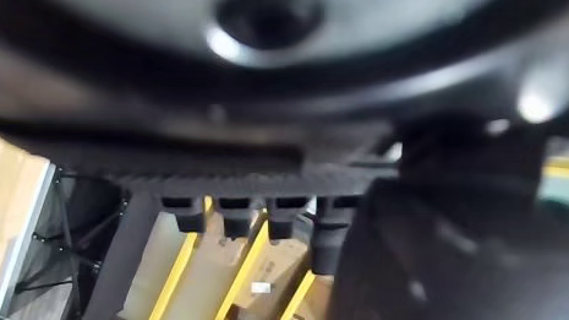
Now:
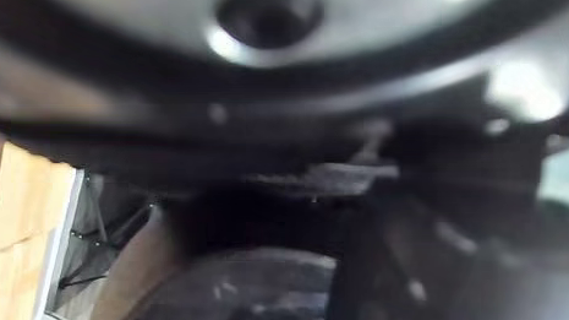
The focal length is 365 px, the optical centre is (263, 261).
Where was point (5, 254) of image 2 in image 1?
out of view
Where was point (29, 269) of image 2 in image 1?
out of view
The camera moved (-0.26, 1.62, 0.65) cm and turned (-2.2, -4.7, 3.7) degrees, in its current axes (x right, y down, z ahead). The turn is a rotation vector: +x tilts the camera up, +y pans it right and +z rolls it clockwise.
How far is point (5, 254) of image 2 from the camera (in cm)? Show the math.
Match in image 1: out of view, so can't triangulate
Estimated depth ≈ 53.1 cm
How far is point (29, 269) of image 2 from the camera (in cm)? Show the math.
Match in image 1: out of view, so can't triangulate
Estimated depth ≈ 61.5 cm
